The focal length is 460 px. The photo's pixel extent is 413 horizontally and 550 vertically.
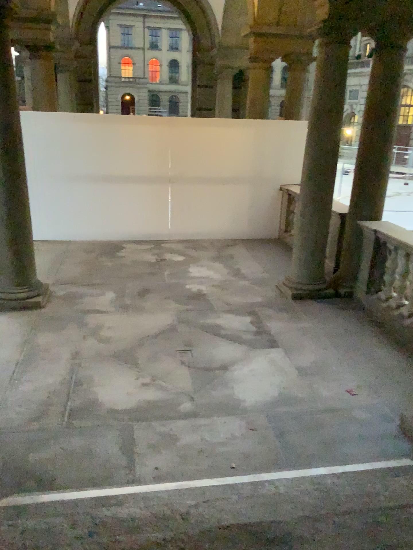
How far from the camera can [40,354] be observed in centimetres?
421

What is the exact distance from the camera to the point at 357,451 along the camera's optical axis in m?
3.10

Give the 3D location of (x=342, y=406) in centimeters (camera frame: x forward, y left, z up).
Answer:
(363, -109, -109)

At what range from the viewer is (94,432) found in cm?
323

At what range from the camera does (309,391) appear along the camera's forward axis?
3.83 meters

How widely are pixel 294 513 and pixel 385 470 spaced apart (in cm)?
82

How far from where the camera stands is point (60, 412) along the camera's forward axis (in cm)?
343

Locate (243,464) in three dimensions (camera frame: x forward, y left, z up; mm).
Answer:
(2939, -241, -1258)

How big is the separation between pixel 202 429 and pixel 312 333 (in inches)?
77.9

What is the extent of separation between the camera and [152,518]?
7.34 ft

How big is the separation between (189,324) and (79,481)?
7.80ft

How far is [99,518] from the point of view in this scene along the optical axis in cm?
224

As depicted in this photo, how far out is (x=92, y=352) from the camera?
4297mm

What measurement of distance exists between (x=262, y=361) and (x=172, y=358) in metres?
0.85

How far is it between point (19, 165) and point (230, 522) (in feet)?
13.7

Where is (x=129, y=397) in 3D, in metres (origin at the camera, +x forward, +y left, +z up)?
(3.65, 0.61, -1.03)

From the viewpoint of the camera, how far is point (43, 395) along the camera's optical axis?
362 cm
